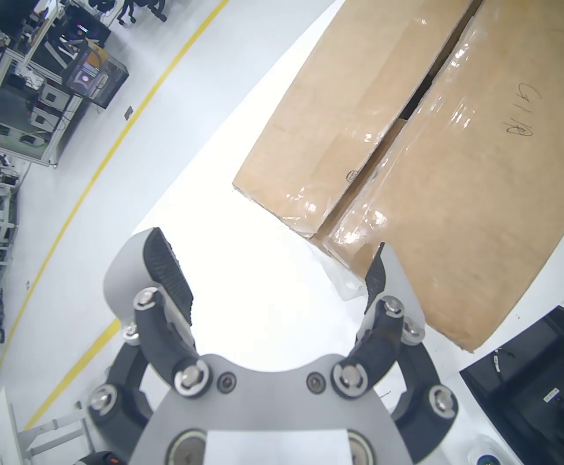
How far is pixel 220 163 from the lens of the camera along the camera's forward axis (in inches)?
18.13

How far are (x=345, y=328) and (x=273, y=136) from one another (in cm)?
27.8

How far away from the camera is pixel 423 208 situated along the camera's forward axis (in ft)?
0.459

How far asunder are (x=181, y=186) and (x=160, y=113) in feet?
5.298

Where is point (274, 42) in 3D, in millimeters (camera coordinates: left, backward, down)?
(3, -1263, -1205)

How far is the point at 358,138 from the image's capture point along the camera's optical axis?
164 millimetres

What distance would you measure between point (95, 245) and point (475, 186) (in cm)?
241.1

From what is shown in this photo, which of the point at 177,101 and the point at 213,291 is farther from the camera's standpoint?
the point at 177,101

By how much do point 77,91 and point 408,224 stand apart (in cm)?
309.5

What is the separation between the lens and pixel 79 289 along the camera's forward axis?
71.86 inches

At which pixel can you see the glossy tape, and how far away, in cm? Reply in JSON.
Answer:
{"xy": [458, 113], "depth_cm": 13.6}

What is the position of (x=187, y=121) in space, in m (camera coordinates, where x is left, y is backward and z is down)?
(0.636, -1.503, -0.825)

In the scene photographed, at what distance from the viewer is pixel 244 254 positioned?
0.403 metres

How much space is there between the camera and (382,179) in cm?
14.2

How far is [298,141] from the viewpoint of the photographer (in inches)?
7.50

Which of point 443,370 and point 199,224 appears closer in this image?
point 443,370

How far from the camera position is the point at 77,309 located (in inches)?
70.80

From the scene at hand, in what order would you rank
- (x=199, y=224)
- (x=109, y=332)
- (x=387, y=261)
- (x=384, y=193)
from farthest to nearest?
(x=109, y=332), (x=199, y=224), (x=384, y=193), (x=387, y=261)
